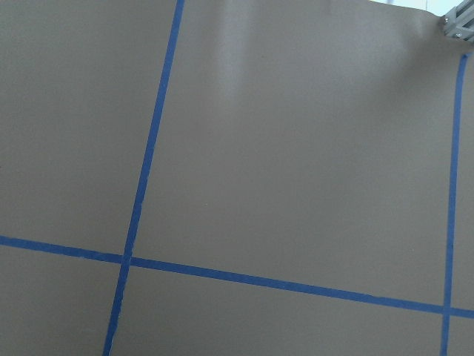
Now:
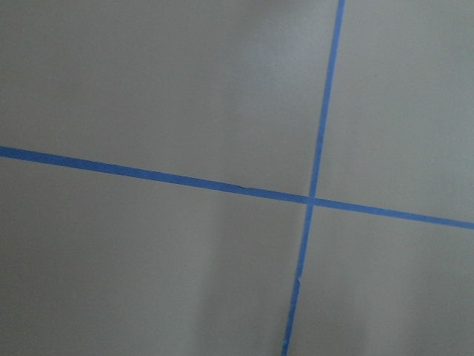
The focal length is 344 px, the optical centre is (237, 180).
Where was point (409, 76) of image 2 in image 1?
out of view
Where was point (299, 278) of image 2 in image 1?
out of view
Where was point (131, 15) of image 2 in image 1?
[269, 147]
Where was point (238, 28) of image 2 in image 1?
[360, 147]
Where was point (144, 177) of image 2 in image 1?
[282, 288]
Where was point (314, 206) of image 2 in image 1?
[450, 316]
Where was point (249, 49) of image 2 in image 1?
[373, 164]
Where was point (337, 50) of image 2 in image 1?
[460, 156]
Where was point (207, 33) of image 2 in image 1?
[333, 154]
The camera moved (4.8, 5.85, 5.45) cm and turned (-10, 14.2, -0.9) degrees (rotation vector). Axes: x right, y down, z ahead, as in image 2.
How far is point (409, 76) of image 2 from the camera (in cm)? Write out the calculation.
In image 1: out of view, so can't triangulate
Depth by eye: about 50.1 cm
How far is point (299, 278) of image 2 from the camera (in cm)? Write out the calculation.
In image 1: out of view, so can't triangulate
Depth by eye: about 44.8 cm
